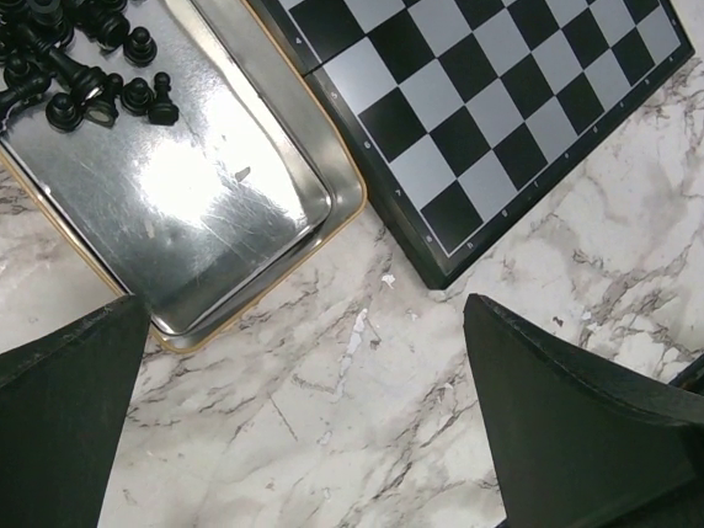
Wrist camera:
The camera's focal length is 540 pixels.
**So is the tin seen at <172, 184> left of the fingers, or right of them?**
Left, no doubt.

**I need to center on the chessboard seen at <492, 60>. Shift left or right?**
Hmm, right.

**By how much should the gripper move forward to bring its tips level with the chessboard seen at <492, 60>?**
Looks like 8.2 inches.

